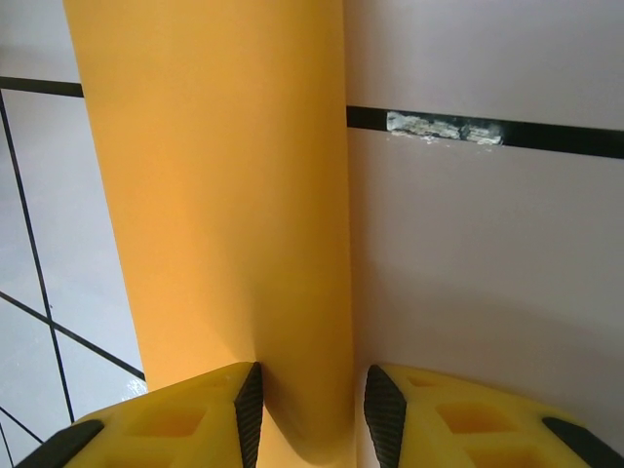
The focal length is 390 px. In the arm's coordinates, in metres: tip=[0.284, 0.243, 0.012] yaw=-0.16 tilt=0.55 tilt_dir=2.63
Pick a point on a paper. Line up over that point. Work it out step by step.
Paper: at (214, 194)
Spot straight below the gripper: (320, 380)
Gap right in the image ≈ -0.022 m
Gap up in the image ≈ 0.045 m
Image right, in the arm's axes = (cos(yaw), sin(yaw)) = (cos(-0.16), sin(-0.16)) = (0.987, -0.159)
Image up, in the arm's axes = (-sin(yaw), cos(yaw)) = (0.159, 0.987)
Move = gap right · image right + gap up · image up = -0.022 · (0.987, -0.159) + 0.045 · (0.159, 0.987) = (-0.015, 0.048) m
Goal = tip + move = (0.284, 0.243) + (-0.015, 0.048) = (0.269, 0.291) m
Distance to move = √((-0.015)² + 0.048²) = 0.050 m
Lined up before the move (within 0.02 m)? 0.050 ≥ 0.02, so no
